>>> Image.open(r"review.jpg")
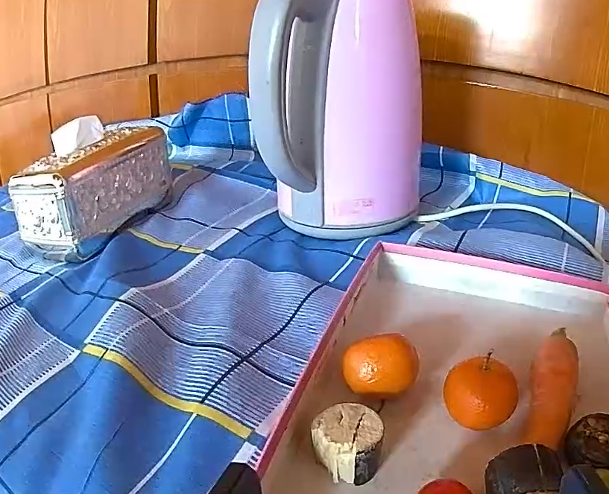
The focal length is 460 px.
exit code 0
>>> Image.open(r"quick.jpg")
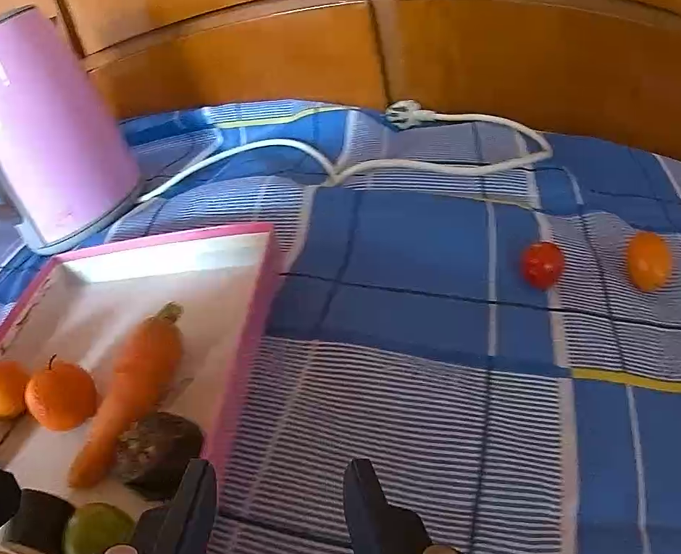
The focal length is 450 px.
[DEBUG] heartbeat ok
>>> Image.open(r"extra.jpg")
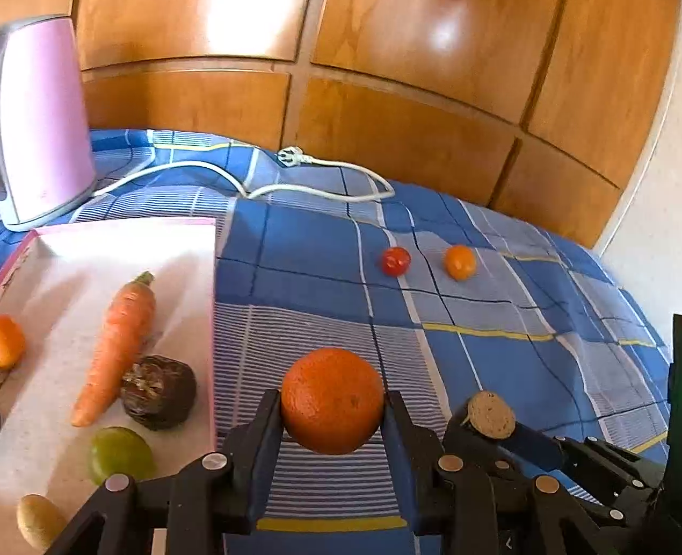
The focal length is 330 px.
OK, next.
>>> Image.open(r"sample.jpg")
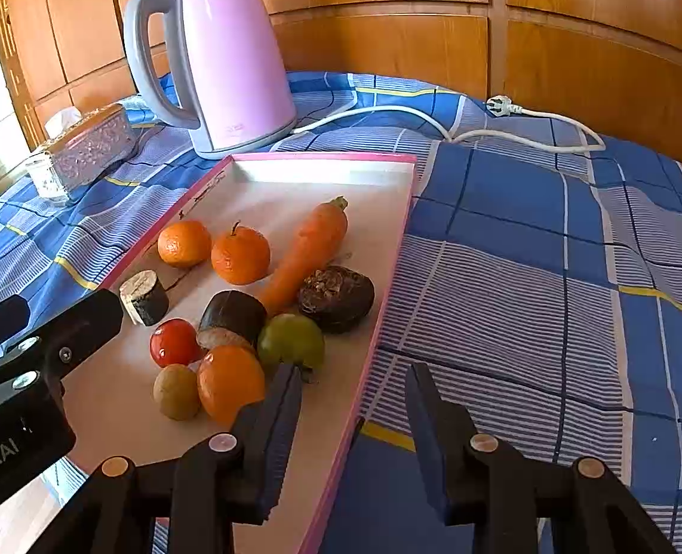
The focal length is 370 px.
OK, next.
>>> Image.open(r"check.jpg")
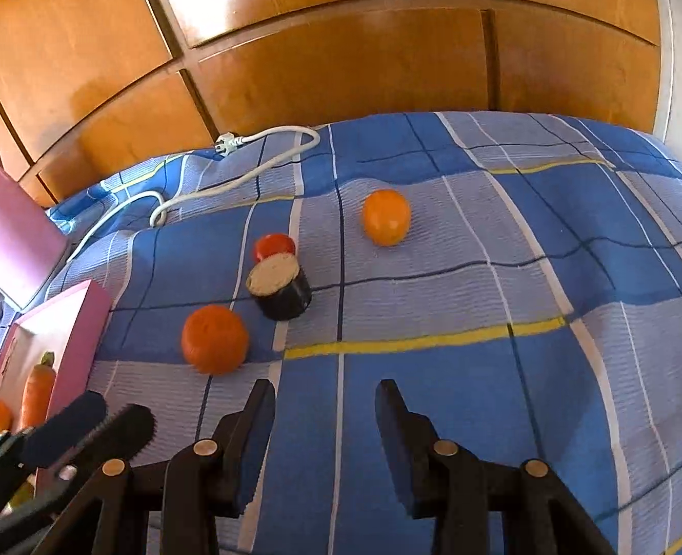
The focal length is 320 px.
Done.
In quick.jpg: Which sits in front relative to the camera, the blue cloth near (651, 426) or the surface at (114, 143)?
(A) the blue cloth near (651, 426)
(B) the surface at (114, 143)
A
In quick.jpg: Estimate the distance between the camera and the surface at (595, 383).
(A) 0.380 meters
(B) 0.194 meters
B
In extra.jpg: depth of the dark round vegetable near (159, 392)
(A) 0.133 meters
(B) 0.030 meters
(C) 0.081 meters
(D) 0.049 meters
A
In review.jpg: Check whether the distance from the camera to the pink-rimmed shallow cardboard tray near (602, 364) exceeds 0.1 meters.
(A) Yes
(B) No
A
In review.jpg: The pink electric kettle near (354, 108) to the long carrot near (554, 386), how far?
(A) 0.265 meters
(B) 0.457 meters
A
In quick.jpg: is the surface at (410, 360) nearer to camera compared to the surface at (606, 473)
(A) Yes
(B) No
B
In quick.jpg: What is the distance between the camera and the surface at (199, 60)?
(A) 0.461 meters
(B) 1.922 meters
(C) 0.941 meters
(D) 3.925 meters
A
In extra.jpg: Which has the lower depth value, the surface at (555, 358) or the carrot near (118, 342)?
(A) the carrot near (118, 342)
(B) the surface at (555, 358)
A
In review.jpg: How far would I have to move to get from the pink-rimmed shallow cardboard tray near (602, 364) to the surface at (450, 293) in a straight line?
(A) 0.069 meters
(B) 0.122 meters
B
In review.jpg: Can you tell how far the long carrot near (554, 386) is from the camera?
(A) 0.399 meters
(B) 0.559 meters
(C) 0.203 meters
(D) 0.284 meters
C
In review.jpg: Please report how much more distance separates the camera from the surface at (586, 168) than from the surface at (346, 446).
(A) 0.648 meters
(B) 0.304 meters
B
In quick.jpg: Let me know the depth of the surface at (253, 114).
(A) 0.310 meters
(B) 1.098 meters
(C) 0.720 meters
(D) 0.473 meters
D
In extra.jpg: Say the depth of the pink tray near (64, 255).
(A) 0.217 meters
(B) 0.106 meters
A
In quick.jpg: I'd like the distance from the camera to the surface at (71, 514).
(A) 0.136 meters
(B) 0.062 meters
A
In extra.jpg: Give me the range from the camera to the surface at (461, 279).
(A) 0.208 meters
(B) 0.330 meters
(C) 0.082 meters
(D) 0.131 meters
B
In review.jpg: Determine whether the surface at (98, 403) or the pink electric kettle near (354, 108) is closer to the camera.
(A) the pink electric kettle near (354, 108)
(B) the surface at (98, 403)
B
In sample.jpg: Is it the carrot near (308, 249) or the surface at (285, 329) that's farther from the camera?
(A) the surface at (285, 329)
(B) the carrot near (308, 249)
B
